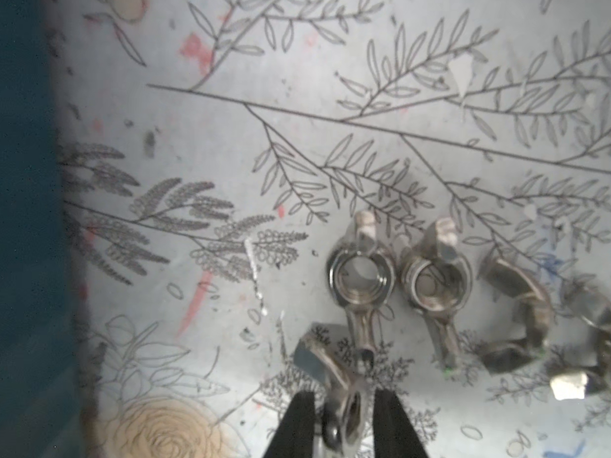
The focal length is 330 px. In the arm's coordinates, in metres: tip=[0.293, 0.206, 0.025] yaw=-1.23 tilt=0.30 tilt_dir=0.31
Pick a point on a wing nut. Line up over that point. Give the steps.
Wing nut: pixel (343, 416)
Going straight down, the gripper lands at: (344, 410)
Offset right in the picture ≈ -0.001 m
Offset up in the picture ≈ 0.000 m
Picture right, in the arm's axes = (cos(yaw), sin(yaw)) = (cos(-1.23), sin(-1.23)) = (0.334, -0.942)
Picture up, in the arm's axes = (-sin(yaw), cos(yaw)) = (0.942, 0.334)
Move = offset right × picture right + offset up × picture up = -0.001 × (0.334, -0.942) + 0.000 × (0.942, 0.334) = (0.000, 0.001) m
Goal = tip + move = (0.293, 0.206) + (0.000, 0.001) = (0.293, 0.207) m
Length of the move = √(0.000² + 0.001²) = 0.001 m
Lined up before the move (within 0.02 m)? 0.001 < 0.02, so yes
